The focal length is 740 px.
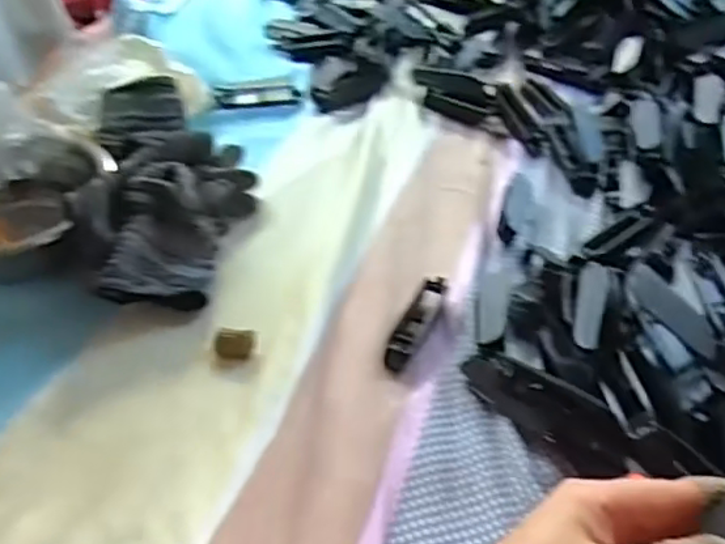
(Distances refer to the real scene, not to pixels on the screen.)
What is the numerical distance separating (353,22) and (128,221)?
34.8 centimetres

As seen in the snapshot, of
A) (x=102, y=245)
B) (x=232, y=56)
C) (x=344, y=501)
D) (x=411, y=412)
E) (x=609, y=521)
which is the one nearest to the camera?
(x=609, y=521)

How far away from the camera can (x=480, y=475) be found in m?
0.388

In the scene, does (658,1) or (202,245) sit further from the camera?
(658,1)

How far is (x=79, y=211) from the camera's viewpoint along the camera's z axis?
18.24 inches

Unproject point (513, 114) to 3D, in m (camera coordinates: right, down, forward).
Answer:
(0.130, -0.134, 0.638)

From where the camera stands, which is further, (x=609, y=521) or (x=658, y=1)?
(x=658, y=1)

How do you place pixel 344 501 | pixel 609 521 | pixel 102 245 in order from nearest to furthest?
1. pixel 609 521
2. pixel 344 501
3. pixel 102 245

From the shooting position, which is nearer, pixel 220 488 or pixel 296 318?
pixel 220 488

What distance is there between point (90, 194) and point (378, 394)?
216mm

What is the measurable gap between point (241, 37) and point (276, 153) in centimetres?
20.3

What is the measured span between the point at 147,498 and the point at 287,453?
7.4cm

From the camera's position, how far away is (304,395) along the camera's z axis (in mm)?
421

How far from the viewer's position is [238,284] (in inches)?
19.67

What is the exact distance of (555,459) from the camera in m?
0.393

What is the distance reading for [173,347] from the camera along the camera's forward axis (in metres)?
0.467

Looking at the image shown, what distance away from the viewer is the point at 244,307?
18.90 inches

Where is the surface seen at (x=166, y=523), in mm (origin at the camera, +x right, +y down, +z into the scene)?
(-98, 126, 371)

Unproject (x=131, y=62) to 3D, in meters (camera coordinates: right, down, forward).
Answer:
(-0.200, -0.182, 0.676)

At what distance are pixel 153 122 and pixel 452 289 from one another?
0.935ft

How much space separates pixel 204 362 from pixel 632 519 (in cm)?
27.0

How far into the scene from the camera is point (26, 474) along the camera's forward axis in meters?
0.396

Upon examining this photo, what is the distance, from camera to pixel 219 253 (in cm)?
52.4
